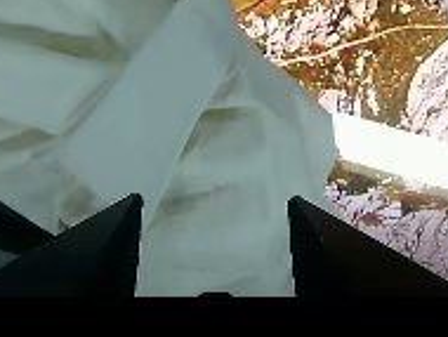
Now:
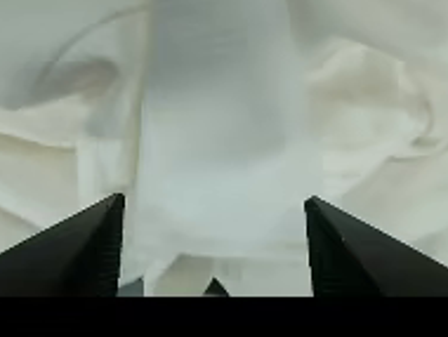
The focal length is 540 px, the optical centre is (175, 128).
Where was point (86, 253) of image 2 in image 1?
on the gripper
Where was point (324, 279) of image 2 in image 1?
on the gripper
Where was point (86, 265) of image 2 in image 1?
on the gripper
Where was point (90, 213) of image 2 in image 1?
on the gripper
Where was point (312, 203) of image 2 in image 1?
on the gripper
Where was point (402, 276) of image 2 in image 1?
on the gripper
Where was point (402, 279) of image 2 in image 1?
on the gripper
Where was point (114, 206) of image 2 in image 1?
on the gripper
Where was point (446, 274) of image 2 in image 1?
on the gripper
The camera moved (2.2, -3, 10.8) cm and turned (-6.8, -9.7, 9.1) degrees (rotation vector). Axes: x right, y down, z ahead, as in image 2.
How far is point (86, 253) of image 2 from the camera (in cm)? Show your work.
In image 1: it moves with the camera, so can't triangulate
Estimated depth ≈ 13.3 cm
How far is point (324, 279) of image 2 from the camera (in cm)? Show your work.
In image 1: it moves with the camera, so can't triangulate
Estimated depth ≈ 15.2 cm
